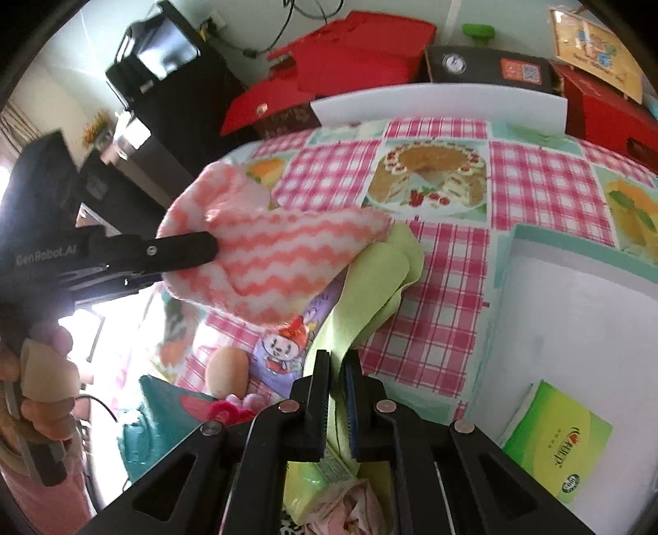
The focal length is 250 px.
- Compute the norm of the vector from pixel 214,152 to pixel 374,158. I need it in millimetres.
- Roughly 541 mm.
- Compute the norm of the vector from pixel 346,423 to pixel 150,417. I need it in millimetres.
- Roughly 112 mm.
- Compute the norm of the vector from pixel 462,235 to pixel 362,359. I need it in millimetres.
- Roughly 117 mm.
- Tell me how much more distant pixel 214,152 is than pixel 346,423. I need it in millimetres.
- Roughly 456 mm.
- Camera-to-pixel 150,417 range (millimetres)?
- Roughly 104 mm.
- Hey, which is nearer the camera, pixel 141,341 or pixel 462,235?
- Pixel 462,235.
